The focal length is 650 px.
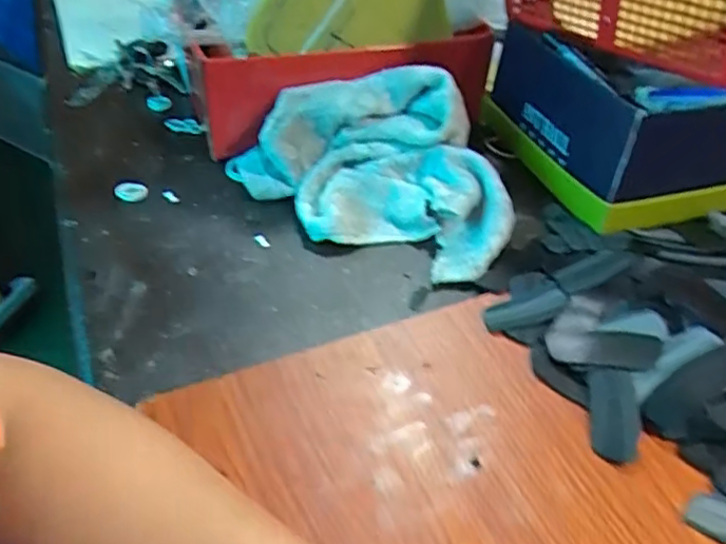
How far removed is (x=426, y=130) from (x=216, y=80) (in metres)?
0.197

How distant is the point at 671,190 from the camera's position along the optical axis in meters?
0.532

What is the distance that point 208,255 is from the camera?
1.622 ft

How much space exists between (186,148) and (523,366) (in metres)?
0.404

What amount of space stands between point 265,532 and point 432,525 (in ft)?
0.361

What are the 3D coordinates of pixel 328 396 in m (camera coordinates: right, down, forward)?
(-0.021, 0.075, 0.392)

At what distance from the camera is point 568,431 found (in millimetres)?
377

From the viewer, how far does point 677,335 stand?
0.403 meters

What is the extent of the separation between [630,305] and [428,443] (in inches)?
6.91

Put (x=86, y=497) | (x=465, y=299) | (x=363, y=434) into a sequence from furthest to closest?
(x=465, y=299)
(x=363, y=434)
(x=86, y=497)

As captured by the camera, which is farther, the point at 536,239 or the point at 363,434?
the point at 536,239

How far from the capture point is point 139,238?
0.525 m

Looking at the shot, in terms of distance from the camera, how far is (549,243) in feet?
1.734

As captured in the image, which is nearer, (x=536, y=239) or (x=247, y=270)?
(x=247, y=270)

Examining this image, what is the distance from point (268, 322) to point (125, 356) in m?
0.093

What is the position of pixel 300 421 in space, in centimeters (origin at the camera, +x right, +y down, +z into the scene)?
(-3.6, 8.6, 37.4)

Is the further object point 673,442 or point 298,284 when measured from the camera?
point 298,284

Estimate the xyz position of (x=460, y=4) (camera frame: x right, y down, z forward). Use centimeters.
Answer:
(9.1, -24.9, 60.0)

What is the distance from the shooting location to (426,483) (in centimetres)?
35.1

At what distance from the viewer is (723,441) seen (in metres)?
0.364

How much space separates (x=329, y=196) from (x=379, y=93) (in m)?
0.107

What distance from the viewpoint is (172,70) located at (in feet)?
2.397

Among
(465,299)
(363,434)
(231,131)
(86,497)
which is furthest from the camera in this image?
(231,131)
